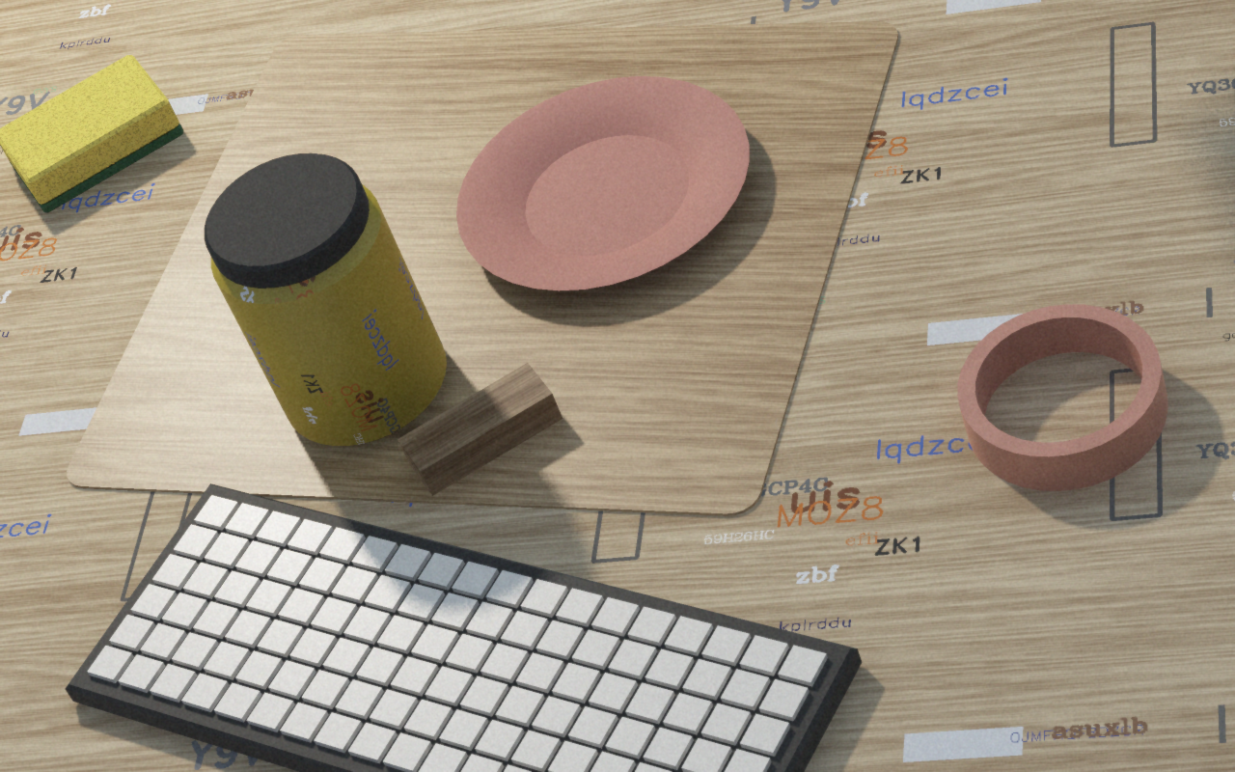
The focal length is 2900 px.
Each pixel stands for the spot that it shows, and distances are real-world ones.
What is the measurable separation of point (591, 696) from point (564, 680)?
17mm

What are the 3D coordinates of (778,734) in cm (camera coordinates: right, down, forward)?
(6.8, 14.8, 123.0)

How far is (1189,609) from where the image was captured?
1.238m

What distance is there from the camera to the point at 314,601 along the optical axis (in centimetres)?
135.3

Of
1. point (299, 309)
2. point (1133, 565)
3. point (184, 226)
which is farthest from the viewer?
point (184, 226)

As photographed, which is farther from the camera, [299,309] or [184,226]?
[184,226]

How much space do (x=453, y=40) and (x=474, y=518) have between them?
36.1cm

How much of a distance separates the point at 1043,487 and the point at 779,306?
0.611 ft

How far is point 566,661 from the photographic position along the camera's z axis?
1.292 m

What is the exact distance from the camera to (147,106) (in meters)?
1.629

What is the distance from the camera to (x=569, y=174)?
1.526 m

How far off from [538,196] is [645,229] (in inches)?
2.79

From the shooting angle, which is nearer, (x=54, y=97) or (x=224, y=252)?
(x=224, y=252)

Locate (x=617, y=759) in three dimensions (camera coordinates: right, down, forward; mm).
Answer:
(0, 160, 1244)

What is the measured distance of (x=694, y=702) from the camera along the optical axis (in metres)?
1.254

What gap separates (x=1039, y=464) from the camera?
1.290 m

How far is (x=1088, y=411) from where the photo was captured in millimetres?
1328

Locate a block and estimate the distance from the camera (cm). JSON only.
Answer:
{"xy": [480, 428], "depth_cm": 139.6}
